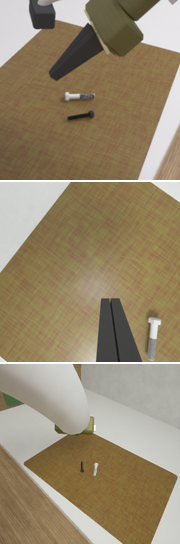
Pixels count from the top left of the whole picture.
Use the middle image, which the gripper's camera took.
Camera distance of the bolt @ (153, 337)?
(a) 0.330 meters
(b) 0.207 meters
b
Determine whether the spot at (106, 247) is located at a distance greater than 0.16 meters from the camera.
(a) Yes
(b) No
a
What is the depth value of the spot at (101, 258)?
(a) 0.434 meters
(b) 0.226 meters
b
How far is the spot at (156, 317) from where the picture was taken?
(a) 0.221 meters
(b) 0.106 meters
a
